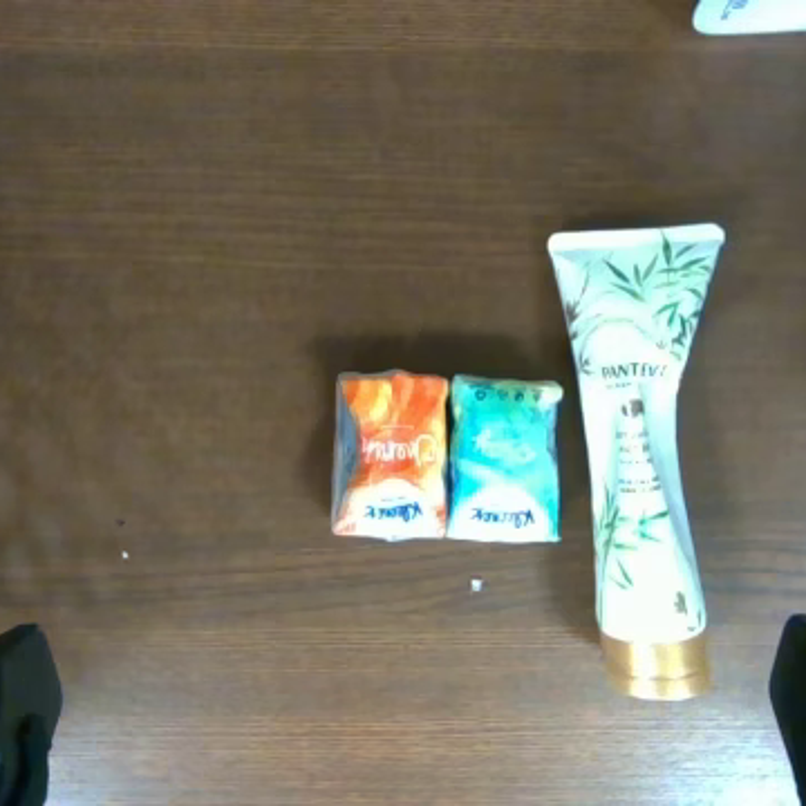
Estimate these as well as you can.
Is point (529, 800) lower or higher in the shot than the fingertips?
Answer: Lower
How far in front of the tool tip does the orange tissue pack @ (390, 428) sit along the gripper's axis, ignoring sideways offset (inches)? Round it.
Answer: Approximately 9 inches
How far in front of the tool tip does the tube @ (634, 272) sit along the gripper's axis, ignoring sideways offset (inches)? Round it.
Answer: Approximately 10 inches
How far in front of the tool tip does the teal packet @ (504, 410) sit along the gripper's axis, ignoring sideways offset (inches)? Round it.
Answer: Approximately 9 inches
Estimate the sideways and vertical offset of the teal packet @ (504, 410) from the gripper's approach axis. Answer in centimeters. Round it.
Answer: Right 4 centimeters and down 7 centimeters
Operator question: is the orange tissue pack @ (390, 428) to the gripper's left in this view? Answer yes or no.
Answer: Yes
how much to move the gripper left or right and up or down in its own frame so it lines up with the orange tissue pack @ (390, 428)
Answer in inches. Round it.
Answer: Left 1 inch, then down 3 inches
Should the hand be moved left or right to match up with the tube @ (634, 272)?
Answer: Right
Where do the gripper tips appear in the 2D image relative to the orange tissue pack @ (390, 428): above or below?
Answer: Below
